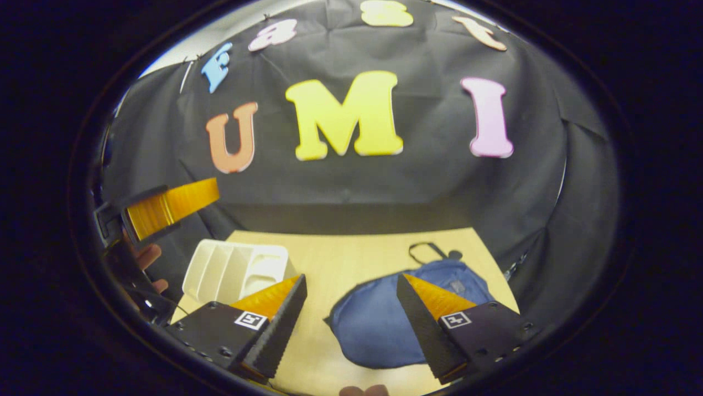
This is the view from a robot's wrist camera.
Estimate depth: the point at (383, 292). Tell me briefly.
The point at (383, 292) sits 37.6 centimetres from the camera.

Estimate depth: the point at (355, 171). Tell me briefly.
The point at (355, 171) sits 54.2 centimetres from the camera.

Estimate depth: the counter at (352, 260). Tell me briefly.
The counter at (352, 260) sits 54.4 centimetres from the camera.

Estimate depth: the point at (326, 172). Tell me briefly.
The point at (326, 172) sits 56.0 centimetres from the camera.

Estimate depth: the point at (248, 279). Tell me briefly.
The point at (248, 279) sits 29.5 centimetres from the camera.

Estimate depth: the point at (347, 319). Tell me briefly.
The point at (347, 319) sits 32.2 centimetres from the camera.

